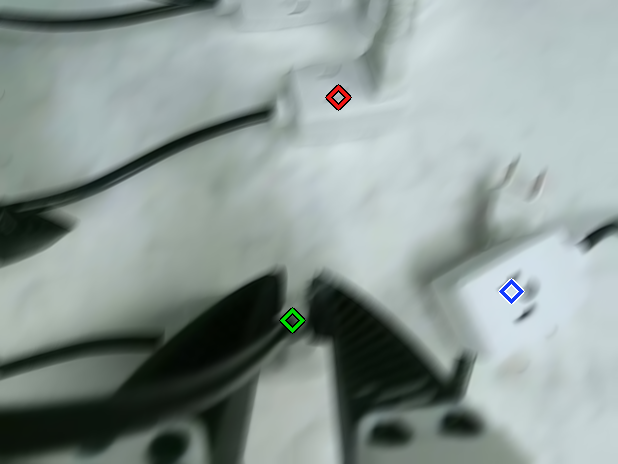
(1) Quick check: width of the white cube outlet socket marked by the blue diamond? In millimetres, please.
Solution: Approximately 35mm
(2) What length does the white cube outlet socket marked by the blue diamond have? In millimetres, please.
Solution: Approximately 58mm
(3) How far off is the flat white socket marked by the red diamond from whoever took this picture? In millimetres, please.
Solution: Approximately 177mm
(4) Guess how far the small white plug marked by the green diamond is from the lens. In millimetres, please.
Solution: Approximately 121mm
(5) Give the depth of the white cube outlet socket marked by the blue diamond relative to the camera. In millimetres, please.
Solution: Approximately 148mm
